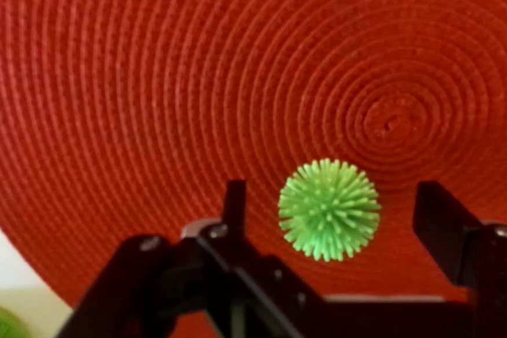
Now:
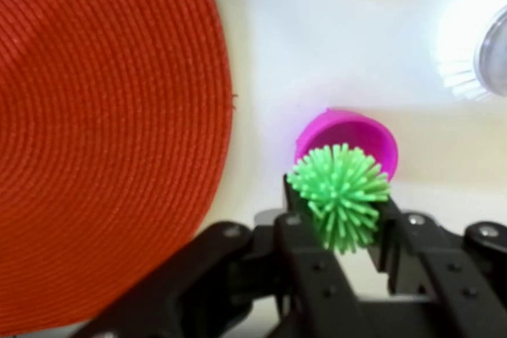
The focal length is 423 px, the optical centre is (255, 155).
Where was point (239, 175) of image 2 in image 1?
out of view
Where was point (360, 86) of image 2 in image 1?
out of view
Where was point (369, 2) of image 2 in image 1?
out of view
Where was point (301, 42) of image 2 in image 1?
out of view
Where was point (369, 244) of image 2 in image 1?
on the gripper
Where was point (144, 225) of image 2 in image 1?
out of view
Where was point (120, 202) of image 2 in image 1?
out of view
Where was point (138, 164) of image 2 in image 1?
out of view
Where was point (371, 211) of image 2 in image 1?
on the gripper
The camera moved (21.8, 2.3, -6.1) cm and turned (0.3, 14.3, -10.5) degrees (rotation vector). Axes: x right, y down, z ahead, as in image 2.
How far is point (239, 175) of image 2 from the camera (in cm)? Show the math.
Same point in image 1: out of view, so can't triangulate
Depth ≈ 28.1 cm
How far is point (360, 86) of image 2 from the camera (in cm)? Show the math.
Same point in image 1: out of view, so can't triangulate
Depth ≈ 26.0 cm
